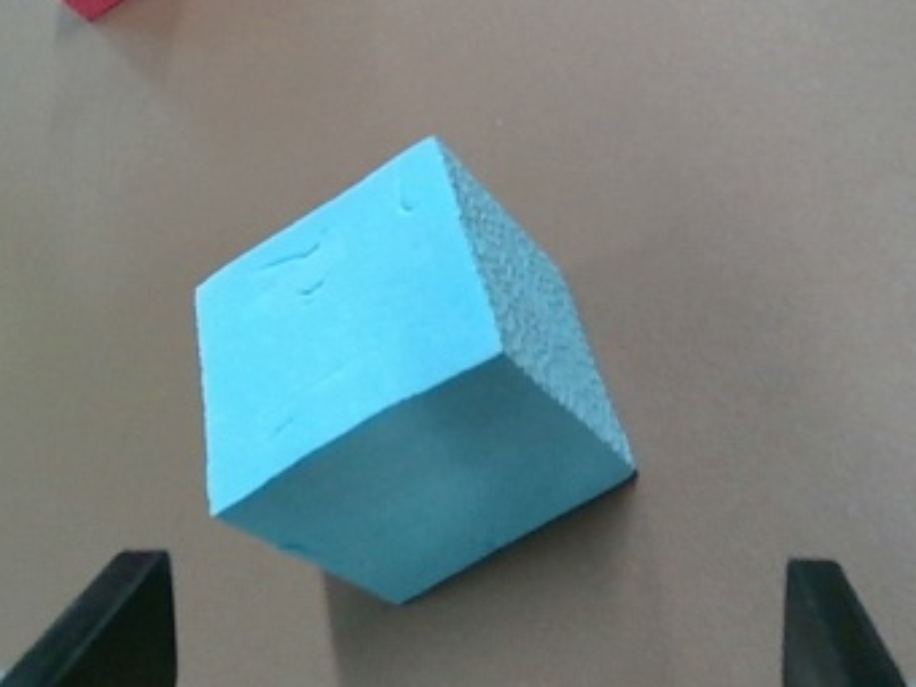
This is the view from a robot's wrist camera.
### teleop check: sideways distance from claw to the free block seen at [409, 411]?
left 0.6in

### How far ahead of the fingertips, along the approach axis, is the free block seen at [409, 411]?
0.9in

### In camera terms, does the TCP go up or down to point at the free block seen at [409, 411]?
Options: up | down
up

